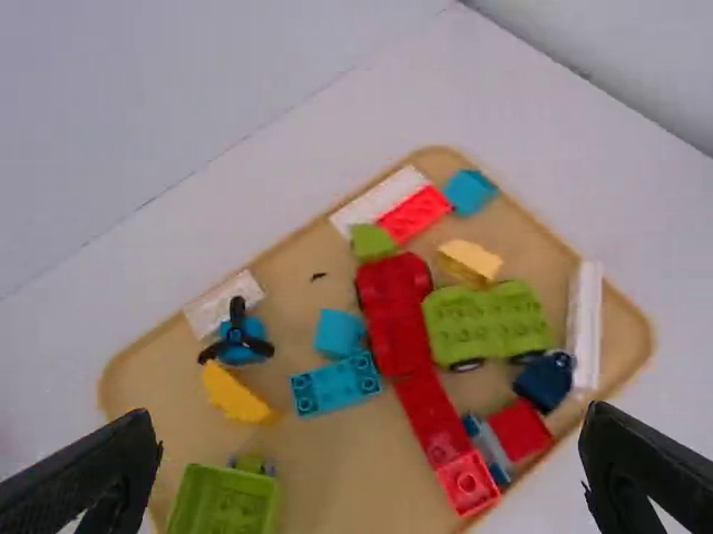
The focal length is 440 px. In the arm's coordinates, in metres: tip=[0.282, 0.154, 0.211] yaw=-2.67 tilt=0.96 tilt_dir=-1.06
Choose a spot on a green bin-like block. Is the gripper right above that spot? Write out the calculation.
Green bin-like block: pixel (223, 501)
Spot straight below the gripper: (390, 482)
Gap right in the picture ≈ -0.113 m
Gap up in the picture ≈ -0.012 m
Picture right, in the arm's axes = (cos(yaw), sin(yaw)) = (cos(-2.67), sin(-2.67)) = (-0.891, -0.454)
Picture up, in the arm's axes = (-sin(yaw), cos(yaw)) = (0.454, -0.891)
Move = gap right · picture right + gap up · picture up = -0.113 · (-0.891, -0.454) + (-0.012) · (0.454, -0.891) = (0.095, 0.062) m
Goal = tip + move = (0.282, 0.154) + (0.095, 0.062) = (0.377, 0.216) m
Distance to move = √(0.095² + 0.062²) = 0.113 m
Lined up (within 0.02 m)? 0.113 ≥ 0.02, so no
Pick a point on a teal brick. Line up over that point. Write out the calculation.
Teal brick: pixel (335, 386)
Spot straight below the gripper: (390, 482)
Gap right in the picture ≈ -0.038 m
Gap up in the picture ≈ 0.064 m
Picture right, in the arm's axes = (cos(yaw), sin(yaw)) = (cos(-2.67), sin(-2.67)) = (-0.891, -0.454)
Picture up, in the arm's axes = (-sin(yaw), cos(yaw)) = (0.454, -0.891)
Move = gap right · picture right + gap up · picture up = -0.038 · (-0.891, -0.454) + 0.064 · (0.454, -0.891) = (0.063, -0.040) m
Goal = tip + move = (0.282, 0.154) + (0.063, -0.040) = (0.345, 0.114) m
Distance to move = √(0.063² + (-0.040)²) = 0.075 m
Lined up already (within 0.02 m)? 0.075 ≥ 0.02, so no
